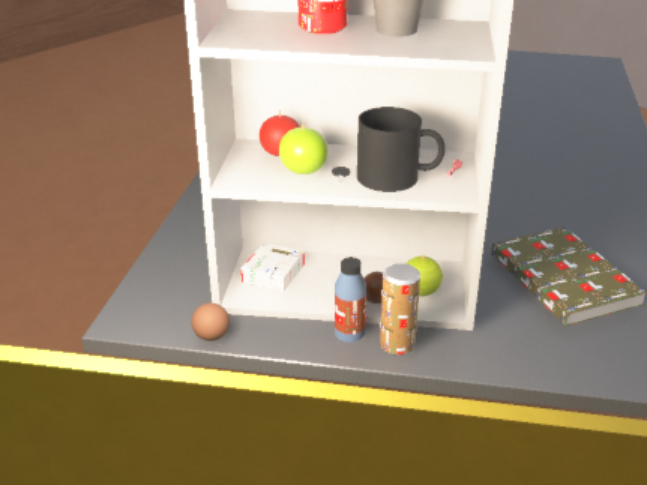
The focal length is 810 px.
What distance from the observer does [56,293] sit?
8.788 feet

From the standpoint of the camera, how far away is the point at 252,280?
1.332 m

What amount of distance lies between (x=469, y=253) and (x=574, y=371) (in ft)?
0.793

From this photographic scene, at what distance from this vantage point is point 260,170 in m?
1.229

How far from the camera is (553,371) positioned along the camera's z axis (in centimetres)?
116.9

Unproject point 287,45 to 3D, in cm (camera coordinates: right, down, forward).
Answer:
(-4.7, -25.8, 107.5)

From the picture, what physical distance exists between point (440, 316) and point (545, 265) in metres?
0.232

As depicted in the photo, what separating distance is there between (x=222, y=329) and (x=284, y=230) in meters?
0.259

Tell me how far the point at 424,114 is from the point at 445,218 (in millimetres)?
189

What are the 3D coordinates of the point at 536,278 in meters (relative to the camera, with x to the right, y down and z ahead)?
(0.353, 0.060, 1.331)

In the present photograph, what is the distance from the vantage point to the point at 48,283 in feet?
8.955

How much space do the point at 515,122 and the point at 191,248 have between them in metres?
0.896

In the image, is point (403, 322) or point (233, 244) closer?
point (403, 322)

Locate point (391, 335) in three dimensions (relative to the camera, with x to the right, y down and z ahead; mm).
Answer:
(99, 136, 1182)

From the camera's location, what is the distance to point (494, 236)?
1.490 metres

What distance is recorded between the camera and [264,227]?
1407 mm

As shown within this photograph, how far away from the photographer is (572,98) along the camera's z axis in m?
2.068

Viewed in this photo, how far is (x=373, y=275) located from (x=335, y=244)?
15.6 cm

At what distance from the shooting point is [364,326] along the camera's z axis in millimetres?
1231
